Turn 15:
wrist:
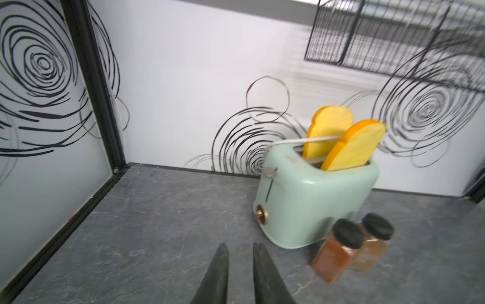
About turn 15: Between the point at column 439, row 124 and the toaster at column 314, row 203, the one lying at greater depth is the point at column 439, row 124.
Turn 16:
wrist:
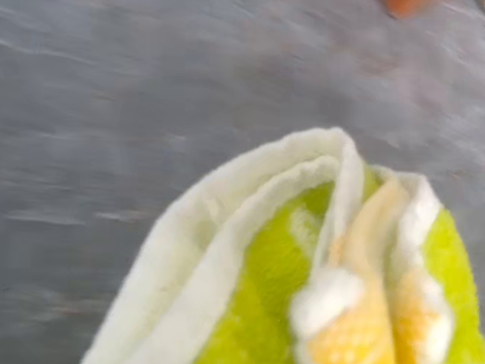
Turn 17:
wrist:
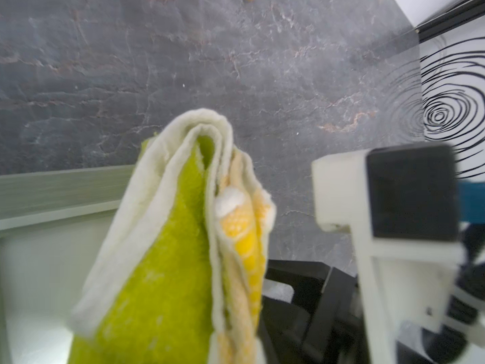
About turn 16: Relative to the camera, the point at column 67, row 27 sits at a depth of 0.15 metres.
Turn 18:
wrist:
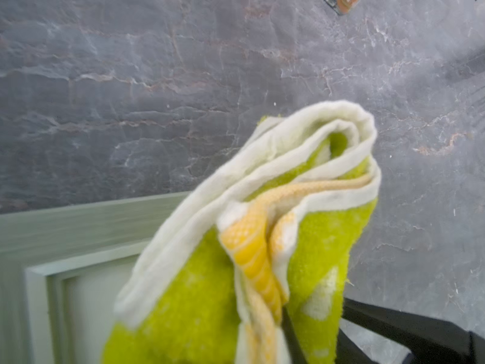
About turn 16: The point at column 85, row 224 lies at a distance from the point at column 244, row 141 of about 0.05 metres.
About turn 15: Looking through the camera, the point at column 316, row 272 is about 0.30 metres away.
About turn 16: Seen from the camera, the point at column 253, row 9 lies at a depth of 0.17 metres.
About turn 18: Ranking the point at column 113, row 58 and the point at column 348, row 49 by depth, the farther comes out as the point at column 348, row 49.
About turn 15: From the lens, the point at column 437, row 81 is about 0.43 metres away.
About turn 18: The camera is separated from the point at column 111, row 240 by 0.10 metres.
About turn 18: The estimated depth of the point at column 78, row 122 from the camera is 0.10 metres.
